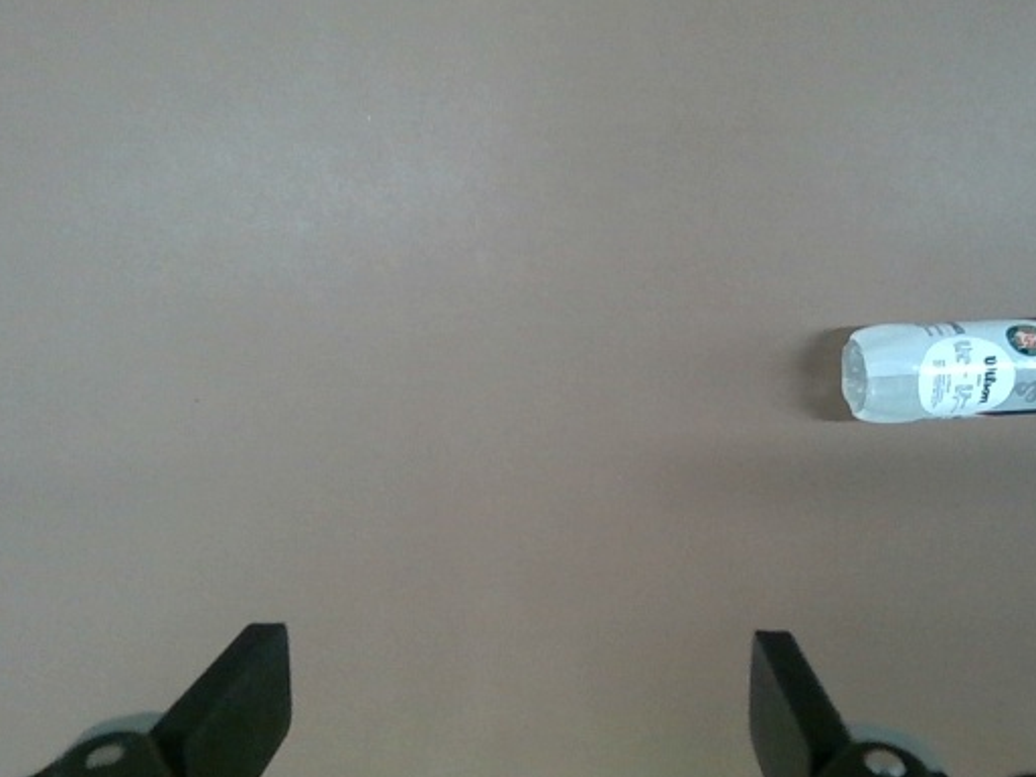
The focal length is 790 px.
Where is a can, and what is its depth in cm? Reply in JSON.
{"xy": [1030, 365], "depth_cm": 55.8}
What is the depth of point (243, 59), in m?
0.603
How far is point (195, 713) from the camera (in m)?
0.117
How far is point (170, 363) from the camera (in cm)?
64.2
